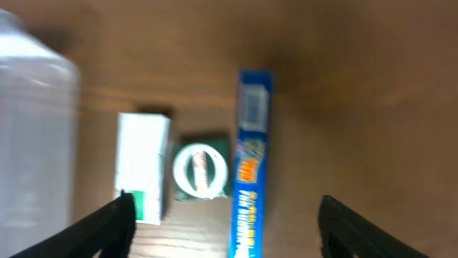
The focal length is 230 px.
camera frame is x right, y up, z backward. where is the bottle, in cm?
Answer:
(-24.2, 6.8, -29.6)
